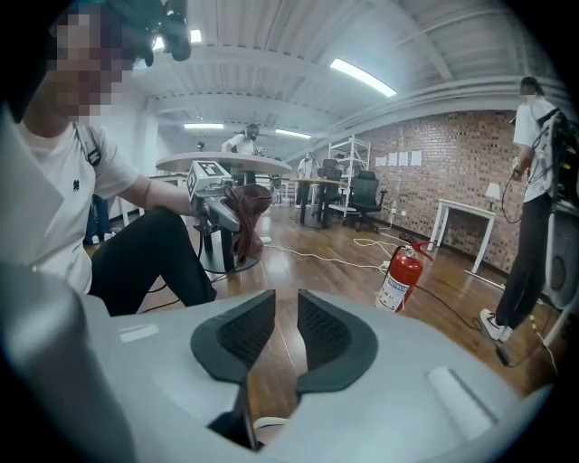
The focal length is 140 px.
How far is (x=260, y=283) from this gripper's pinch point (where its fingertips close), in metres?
0.750

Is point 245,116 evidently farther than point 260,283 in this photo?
Yes

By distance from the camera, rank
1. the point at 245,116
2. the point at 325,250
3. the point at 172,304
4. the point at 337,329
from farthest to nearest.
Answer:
the point at 245,116, the point at 325,250, the point at 172,304, the point at 337,329

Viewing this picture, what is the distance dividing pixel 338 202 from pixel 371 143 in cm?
169.4

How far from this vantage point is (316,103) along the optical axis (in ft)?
8.812

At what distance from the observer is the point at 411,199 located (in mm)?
2013

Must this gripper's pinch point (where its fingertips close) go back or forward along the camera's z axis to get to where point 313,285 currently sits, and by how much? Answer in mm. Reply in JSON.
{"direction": "forward", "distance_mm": 702}

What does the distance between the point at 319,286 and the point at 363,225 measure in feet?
6.892

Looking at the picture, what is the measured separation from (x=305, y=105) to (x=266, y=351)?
4.417 meters

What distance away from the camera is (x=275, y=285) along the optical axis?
779 mm

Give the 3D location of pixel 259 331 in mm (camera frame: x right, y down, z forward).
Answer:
(-23, 76, 86)

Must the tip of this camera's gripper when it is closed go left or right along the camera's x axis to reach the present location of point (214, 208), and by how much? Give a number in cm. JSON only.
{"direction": "left", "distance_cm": 13.4}

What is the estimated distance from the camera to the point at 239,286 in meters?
0.734

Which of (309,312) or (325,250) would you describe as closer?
(309,312)

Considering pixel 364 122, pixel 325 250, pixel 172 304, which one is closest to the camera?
pixel 172 304

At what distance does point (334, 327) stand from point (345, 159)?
138.37 inches

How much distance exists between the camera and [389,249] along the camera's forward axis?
4.700 feet

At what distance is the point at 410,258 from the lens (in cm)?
39.4

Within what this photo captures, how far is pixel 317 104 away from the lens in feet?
8.919

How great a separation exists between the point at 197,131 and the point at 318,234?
17.072ft

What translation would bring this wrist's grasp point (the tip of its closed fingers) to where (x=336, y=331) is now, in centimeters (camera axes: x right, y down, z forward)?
(3.2, 0.3, -4.4)

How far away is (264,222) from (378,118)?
3.501 meters

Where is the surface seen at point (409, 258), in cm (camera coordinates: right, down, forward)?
(42.8, 10.5, 39.5)

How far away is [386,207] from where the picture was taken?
2.527 metres

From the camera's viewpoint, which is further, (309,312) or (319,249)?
(319,249)

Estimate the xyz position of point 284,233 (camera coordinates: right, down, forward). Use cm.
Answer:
(-7.4, 5.9, 169.5)

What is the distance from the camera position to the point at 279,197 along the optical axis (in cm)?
458.0
